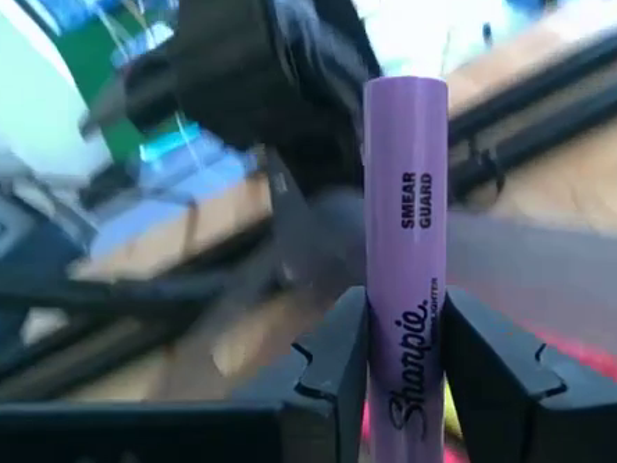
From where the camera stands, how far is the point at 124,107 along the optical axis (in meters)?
0.666

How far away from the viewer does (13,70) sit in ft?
9.014

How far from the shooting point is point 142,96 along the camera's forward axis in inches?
25.57

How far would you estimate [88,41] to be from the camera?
2.808 m

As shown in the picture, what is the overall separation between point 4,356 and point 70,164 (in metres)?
2.904

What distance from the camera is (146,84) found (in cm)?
64.6

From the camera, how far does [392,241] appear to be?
0.289 feet

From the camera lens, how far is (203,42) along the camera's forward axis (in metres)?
0.225

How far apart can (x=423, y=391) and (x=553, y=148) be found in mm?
237

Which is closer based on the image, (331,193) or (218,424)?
(218,424)

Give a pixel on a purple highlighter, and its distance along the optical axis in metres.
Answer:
[405, 241], 0.087 metres

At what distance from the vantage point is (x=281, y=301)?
0.307 meters

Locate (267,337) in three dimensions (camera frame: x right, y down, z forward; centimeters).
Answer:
(-2.5, 6.7, 29.1)

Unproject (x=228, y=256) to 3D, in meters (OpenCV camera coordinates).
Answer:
(-0.058, 0.019, 0.347)

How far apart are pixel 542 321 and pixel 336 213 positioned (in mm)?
138

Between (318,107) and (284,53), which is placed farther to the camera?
(318,107)

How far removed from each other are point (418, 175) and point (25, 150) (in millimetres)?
3315

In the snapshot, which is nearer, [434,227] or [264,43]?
[434,227]
